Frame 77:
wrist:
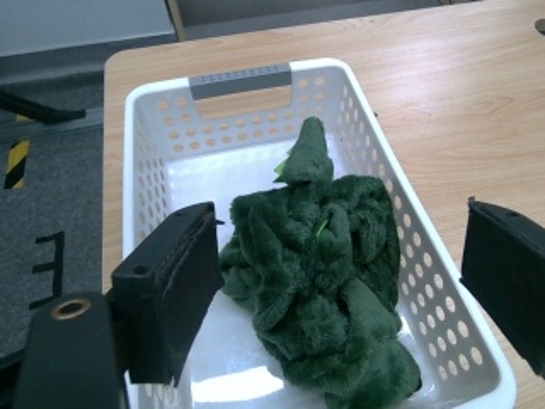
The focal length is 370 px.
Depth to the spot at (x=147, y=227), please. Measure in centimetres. 24.2 centimetres.
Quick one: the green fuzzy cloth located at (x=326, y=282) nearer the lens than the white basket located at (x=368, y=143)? Yes.
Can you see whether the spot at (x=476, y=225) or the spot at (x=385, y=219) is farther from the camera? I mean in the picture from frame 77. The spot at (x=385, y=219).
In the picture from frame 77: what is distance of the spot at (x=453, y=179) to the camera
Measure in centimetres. 31.7 centimetres.
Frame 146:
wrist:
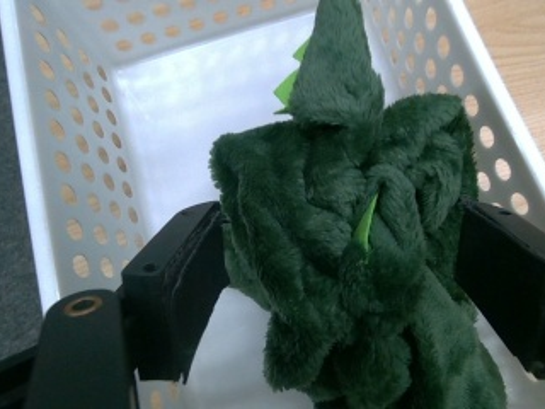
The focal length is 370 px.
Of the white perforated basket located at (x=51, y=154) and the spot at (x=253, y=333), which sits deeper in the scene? The spot at (x=253, y=333).
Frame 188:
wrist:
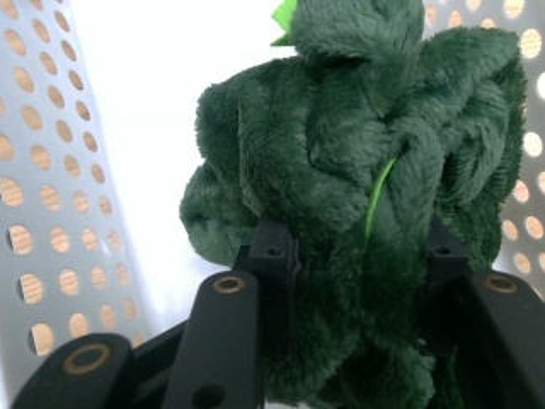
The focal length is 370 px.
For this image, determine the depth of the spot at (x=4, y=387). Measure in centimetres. 9.3 centimetres.
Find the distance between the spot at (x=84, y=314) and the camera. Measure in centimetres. 12.6 centimetres.
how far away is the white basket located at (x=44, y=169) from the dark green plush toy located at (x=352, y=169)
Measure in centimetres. 10.7 centimetres.
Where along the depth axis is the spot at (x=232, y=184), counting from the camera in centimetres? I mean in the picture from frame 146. 13.8 centimetres.
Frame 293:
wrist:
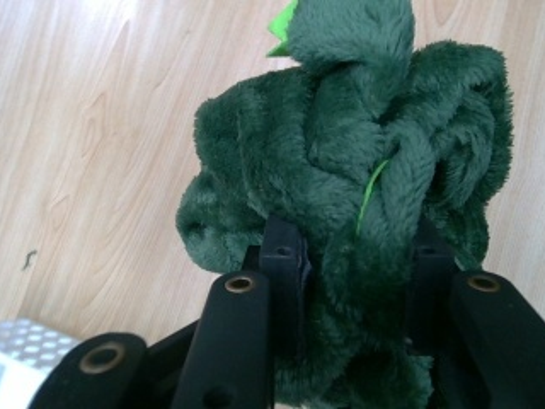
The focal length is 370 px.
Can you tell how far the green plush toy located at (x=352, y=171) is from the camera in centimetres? 7.6 centimetres.
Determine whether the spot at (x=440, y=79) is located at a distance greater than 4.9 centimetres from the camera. Yes.
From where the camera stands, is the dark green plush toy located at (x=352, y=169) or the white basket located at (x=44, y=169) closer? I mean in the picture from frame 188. The dark green plush toy.
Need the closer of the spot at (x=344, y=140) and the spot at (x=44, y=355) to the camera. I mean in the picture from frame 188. The spot at (x=344, y=140).
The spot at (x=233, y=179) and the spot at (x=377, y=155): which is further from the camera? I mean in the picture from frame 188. The spot at (x=233, y=179).
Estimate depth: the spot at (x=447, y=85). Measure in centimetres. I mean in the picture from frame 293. 8.0 centimetres.
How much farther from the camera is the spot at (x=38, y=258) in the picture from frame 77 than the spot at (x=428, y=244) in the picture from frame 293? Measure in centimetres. 90.3 centimetres.
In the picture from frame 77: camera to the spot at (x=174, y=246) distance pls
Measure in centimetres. 7.8 centimetres.
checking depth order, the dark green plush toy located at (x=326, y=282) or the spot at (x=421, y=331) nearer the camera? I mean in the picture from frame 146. The dark green plush toy located at (x=326, y=282).
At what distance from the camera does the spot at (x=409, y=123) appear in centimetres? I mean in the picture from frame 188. 7.6 centimetres.
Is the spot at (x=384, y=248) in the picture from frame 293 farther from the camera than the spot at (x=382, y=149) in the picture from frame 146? No.
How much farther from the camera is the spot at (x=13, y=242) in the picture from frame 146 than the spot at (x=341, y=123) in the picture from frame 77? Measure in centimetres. 55.4 centimetres.
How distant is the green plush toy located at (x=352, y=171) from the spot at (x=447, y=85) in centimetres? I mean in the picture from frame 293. 3.0 centimetres.
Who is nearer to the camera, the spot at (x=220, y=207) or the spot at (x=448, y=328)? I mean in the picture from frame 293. The spot at (x=448, y=328).
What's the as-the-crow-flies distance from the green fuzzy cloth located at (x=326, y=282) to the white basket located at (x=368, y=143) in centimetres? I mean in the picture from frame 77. 12.5 centimetres.
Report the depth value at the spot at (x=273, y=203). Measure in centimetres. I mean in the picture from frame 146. 11.4 centimetres.
